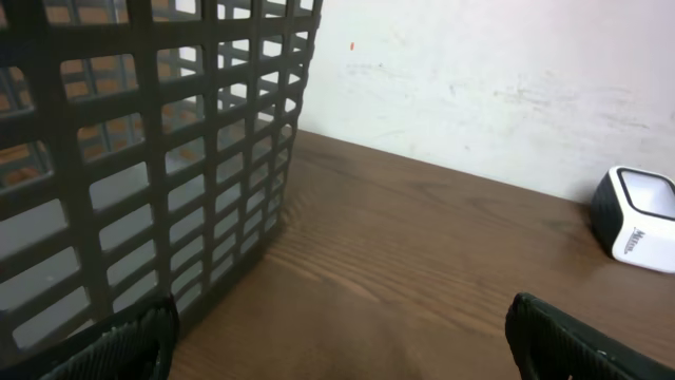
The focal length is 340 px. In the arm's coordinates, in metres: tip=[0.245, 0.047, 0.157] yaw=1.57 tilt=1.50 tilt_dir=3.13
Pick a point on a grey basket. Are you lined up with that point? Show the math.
Grey basket: pixel (153, 86)
Where the gripper would land if lowered straight down: below the picture
Offset right in the picture: about -0.082 m
Offset up in the picture: about 0.075 m
Picture right, in the arm's axes = (cos(yaw), sin(yaw)) = (cos(1.57), sin(1.57)) = (0.001, 1.000)
Picture up, in the arm's axes = (-sin(yaw), cos(yaw)) = (-1.000, 0.001)
Move = offset right * picture right + offset up * picture up = -0.082 * (0.001, 1.000) + 0.075 * (-1.000, 0.001) = (-0.075, -0.082) m
New position = tip + move = (0.245, 0.047) + (-0.075, -0.082) = (0.170, -0.035) m
Distance to move = sqrt((-0.075)^2 + (-0.082)^2) = 0.111 m
Lined up (within 0.02 m)? 0.111 >= 0.02, so no
